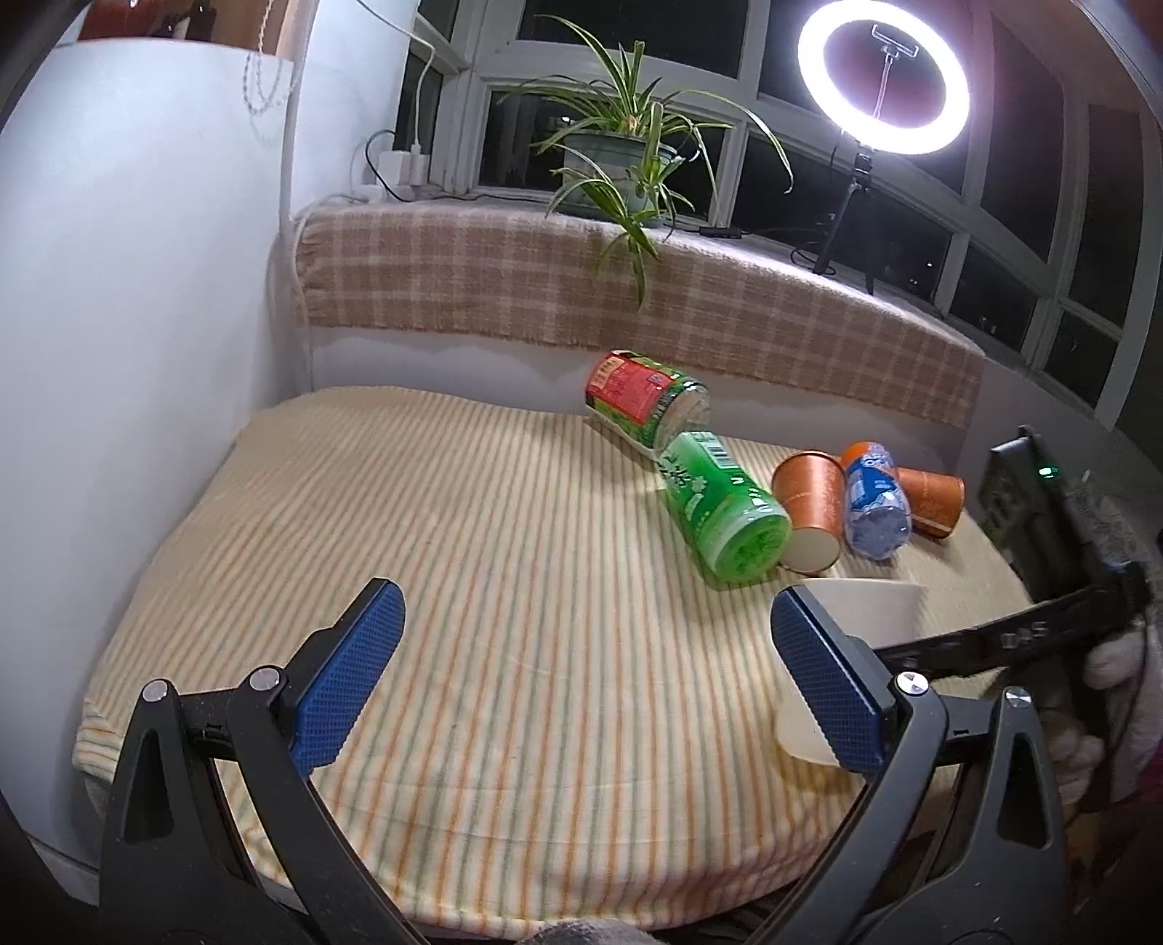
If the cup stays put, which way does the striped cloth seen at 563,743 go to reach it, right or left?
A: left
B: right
B: right
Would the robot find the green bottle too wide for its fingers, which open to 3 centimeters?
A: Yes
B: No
A: Yes
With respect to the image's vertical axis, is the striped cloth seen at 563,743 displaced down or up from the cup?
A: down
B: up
A: down
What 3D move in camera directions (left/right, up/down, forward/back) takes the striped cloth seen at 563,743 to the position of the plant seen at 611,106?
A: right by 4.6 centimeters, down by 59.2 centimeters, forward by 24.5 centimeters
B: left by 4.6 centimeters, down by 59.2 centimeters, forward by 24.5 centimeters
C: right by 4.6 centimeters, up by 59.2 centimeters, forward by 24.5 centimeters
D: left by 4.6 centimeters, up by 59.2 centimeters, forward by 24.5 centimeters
C: right by 4.6 centimeters, up by 59.2 centimeters, forward by 24.5 centimeters
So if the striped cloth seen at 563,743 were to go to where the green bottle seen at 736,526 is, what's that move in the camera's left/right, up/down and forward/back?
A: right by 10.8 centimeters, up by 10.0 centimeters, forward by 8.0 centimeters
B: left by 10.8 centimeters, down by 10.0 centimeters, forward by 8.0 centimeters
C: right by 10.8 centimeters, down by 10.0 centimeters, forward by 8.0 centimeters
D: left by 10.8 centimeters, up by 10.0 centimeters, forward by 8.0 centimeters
A: right by 10.8 centimeters, up by 10.0 centimeters, forward by 8.0 centimeters
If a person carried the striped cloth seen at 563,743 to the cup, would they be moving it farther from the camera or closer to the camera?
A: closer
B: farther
B: farther
